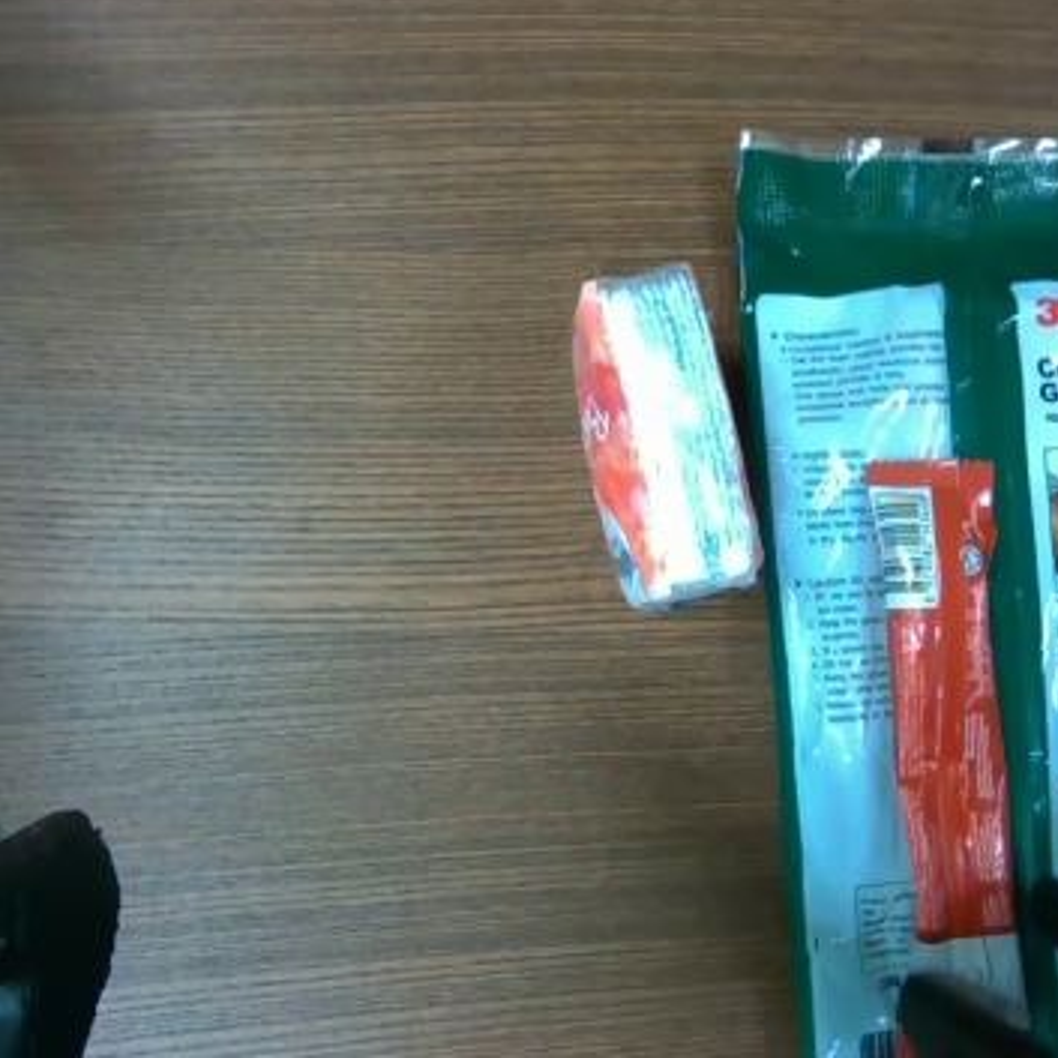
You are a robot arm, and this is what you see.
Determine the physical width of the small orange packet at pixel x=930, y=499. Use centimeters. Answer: Something like 2.7 centimeters.
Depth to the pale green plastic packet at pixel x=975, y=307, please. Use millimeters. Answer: Depth: 264 millimeters.
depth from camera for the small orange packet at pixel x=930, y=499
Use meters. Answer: The depth is 0.252 meters.
